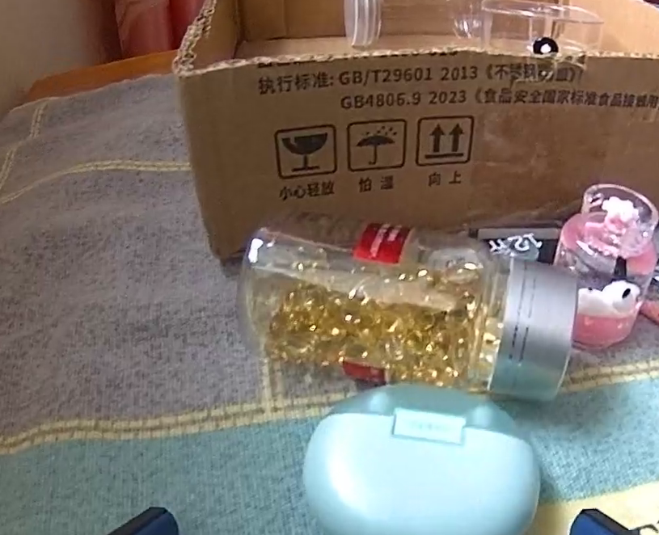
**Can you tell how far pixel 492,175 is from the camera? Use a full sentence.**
The range from the camera to pixel 492,175 is 21.8 cm.

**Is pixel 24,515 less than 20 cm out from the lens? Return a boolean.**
true

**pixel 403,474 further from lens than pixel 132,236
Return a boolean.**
false

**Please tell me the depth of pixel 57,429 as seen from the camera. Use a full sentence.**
Measured from the camera, pixel 57,429 is 17.2 cm away.

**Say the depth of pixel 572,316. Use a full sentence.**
Pixel 572,316 is at a depth of 14.9 cm.

